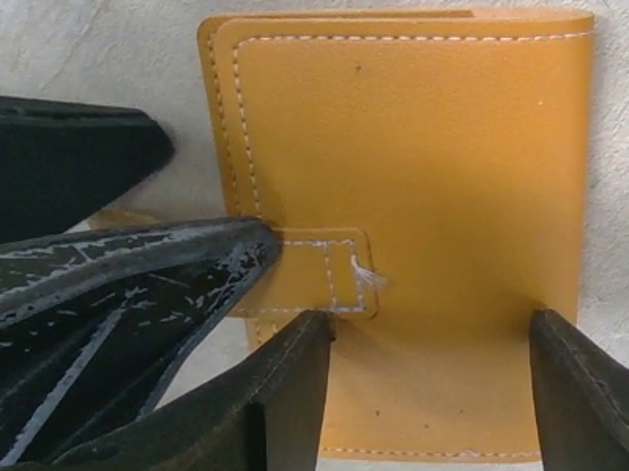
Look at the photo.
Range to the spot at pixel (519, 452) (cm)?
Its depth is about 16.2 cm.
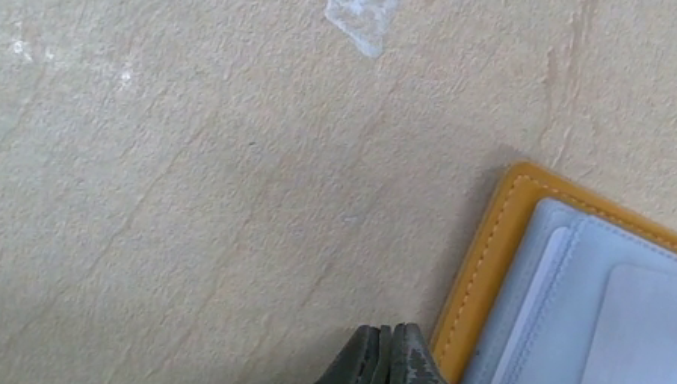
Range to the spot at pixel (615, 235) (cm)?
Its depth is about 13.9 cm.
